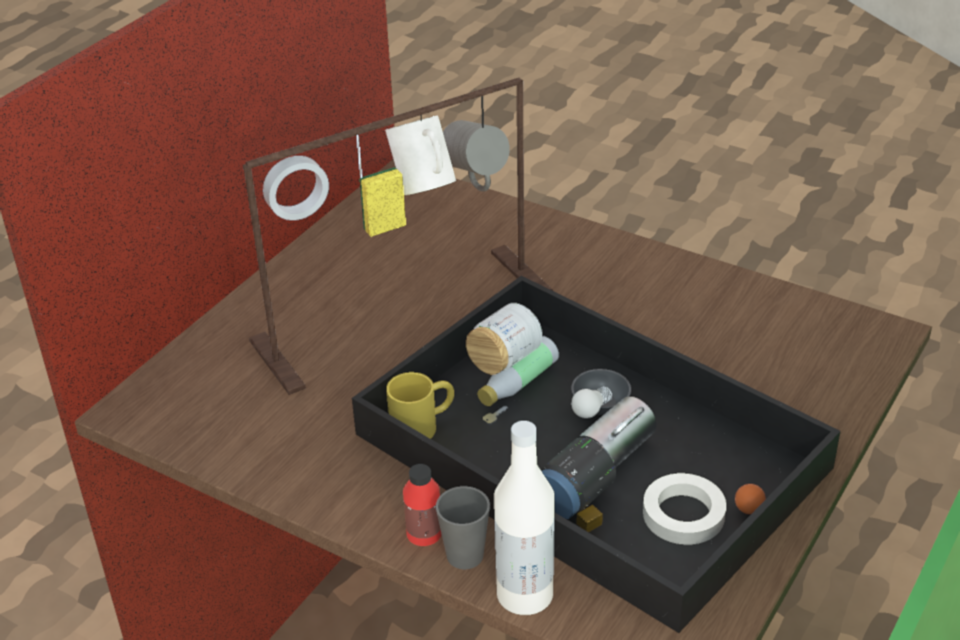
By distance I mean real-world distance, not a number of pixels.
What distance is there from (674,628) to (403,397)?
1.857ft

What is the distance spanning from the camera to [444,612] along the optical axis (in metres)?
2.982

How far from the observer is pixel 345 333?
7.659 ft

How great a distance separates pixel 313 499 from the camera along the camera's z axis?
203.1cm

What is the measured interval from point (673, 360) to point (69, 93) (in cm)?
97.9

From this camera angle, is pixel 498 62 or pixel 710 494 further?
pixel 498 62

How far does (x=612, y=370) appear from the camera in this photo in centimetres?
223.7

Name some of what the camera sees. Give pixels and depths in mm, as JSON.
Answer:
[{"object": "ball", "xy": [749, 498], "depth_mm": 1956}, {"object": "jar", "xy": [504, 339], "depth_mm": 2116}]

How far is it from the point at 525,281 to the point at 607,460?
1.451ft

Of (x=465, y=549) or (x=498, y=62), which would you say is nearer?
(x=465, y=549)

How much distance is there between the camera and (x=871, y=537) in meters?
3.120

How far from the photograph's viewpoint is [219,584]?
269.8 centimetres

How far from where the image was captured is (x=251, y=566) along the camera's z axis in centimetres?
278.1

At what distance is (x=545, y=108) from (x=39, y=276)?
2.863 meters

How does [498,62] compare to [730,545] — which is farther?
[498,62]

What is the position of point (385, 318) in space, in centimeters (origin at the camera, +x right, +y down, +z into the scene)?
(-16.1, -0.3, 236.4)

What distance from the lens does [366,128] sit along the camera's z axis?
210.6 cm

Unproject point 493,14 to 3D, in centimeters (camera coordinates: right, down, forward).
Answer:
(5.1, -115.0, 523.1)
